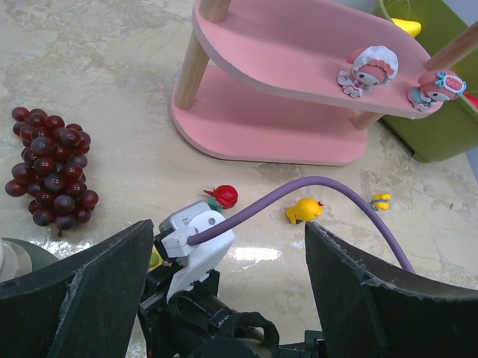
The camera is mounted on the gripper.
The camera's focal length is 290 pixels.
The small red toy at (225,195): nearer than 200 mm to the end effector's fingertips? Nope.
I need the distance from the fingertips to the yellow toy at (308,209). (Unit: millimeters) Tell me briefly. About 308 mm from the yellow toy at (308,209).
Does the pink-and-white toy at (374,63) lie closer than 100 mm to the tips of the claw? Nope.
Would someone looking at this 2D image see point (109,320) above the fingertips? Nope.
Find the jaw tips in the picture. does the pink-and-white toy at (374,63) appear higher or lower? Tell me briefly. In the picture, the pink-and-white toy at (374,63) appears higher than the jaw tips.
